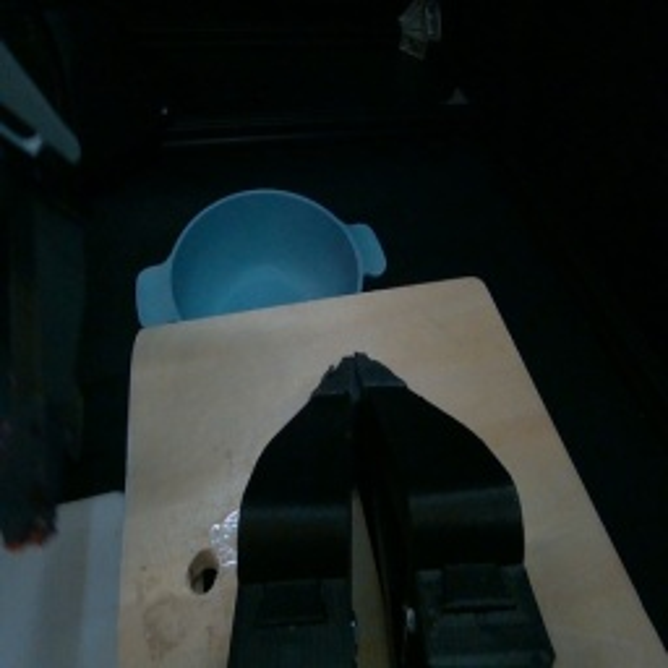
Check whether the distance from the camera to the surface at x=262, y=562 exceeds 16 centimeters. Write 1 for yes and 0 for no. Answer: 0
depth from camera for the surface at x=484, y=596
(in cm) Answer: 6.9 centimeters
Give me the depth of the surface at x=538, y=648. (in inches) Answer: 2.5 inches
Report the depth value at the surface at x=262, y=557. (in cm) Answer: 7.2 centimeters
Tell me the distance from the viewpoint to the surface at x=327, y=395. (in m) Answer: 0.110 meters
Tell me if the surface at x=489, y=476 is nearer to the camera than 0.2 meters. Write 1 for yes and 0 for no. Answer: 1
